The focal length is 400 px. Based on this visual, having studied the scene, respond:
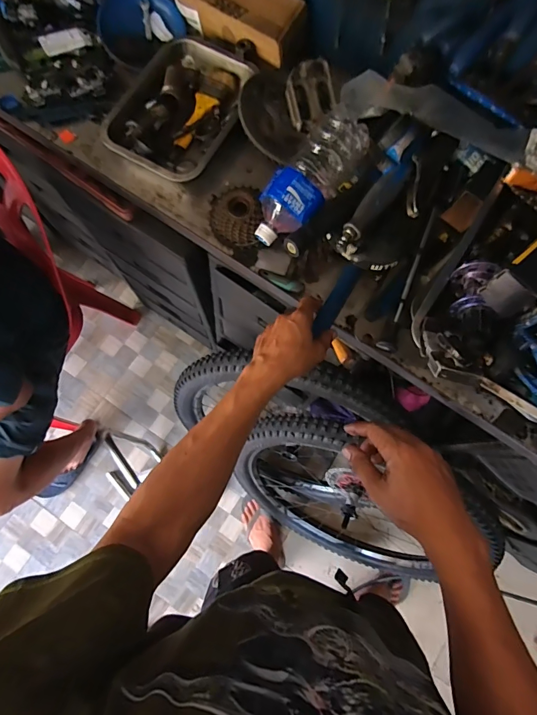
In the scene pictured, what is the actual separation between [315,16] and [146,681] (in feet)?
2.838

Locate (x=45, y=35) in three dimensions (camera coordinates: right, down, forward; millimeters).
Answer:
(-387, -560, 695)

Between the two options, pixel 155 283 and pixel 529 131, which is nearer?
pixel 529 131

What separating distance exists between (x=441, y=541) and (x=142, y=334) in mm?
1278

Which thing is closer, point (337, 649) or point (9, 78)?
point (337, 649)

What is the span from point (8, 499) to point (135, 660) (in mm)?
791

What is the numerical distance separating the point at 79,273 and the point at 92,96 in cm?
94.0

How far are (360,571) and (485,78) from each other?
1.277 m

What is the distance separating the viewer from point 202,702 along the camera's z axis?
0.215 m

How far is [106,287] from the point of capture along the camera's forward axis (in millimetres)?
1520

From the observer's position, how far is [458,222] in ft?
2.075

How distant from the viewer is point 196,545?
1.266m

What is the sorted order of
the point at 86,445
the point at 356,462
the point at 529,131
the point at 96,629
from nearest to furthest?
the point at 96,629, the point at 356,462, the point at 529,131, the point at 86,445

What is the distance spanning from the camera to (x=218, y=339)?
3.930ft

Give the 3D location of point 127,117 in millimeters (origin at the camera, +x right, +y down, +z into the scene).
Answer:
(-231, -393, 653)

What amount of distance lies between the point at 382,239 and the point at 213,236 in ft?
0.870

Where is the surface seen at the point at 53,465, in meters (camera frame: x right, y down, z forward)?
(-0.550, 0.277, 1.022)

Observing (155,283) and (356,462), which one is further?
(155,283)

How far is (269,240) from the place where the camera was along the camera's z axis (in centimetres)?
59.6

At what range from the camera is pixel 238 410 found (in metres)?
0.454

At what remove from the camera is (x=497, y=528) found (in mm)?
810

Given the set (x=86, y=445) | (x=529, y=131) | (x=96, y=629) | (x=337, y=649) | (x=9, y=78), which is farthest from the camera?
(x=86, y=445)

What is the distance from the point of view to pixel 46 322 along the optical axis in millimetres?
826
